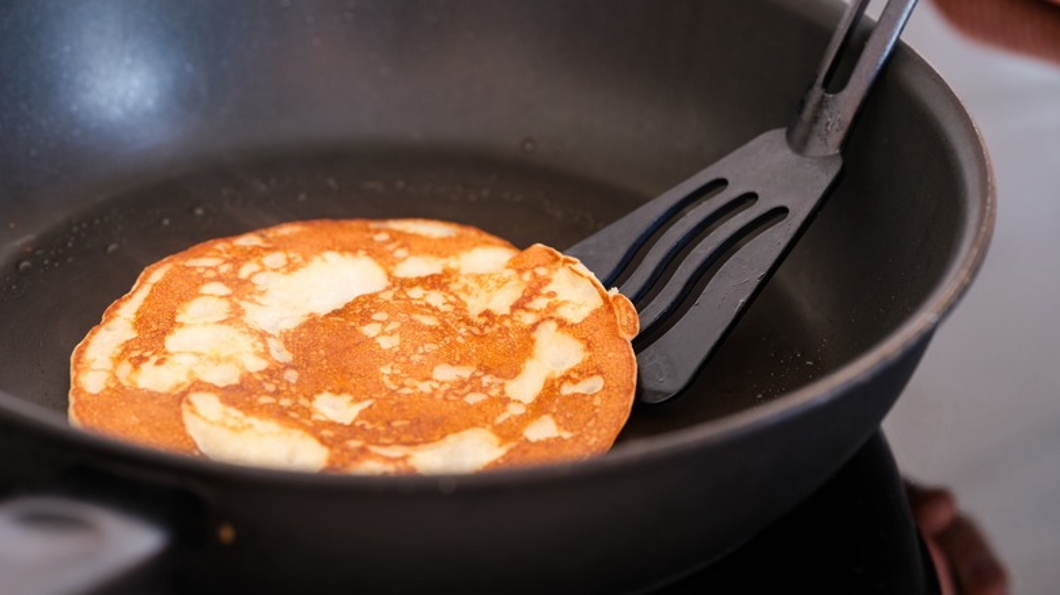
Pixel 719,52 — depth? 0.535 m
What's the depth to the pancake at 363,353? 0.451 m
Depth reading at the spatula slot at 704,272? 0.474 m
does the camera sit more than 1 m from pixel 1028,336
Write 1 for yes and 0 for no. 0
distance camera pixel 234,116 0.555 m
Looking at this photo, what's the depth of pixel 867,220? 0.484 m
